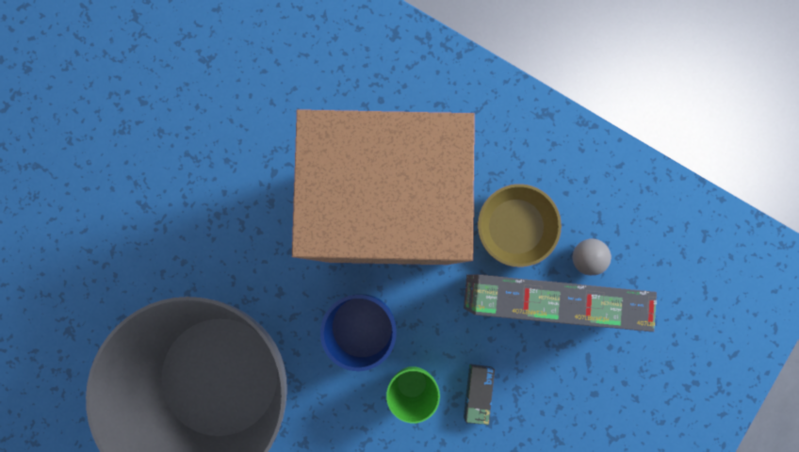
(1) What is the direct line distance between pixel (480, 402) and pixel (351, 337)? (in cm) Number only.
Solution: 15.3
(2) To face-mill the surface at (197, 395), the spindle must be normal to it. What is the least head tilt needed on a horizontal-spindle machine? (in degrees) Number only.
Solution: 90
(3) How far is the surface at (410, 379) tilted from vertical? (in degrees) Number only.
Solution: 90
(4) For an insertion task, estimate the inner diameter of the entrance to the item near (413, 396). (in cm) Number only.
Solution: 4.9
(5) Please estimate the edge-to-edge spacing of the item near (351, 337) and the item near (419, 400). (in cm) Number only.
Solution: 1.8
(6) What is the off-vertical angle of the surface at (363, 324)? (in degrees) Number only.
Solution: 90
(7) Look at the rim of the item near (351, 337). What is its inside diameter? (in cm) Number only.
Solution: 6.8
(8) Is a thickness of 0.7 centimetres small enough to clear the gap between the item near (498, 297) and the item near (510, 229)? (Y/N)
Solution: Y
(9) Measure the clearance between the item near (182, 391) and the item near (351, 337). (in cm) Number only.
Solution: 4.1
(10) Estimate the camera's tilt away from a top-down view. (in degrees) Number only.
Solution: 4
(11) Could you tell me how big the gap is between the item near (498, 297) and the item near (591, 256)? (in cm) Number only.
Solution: 1.1
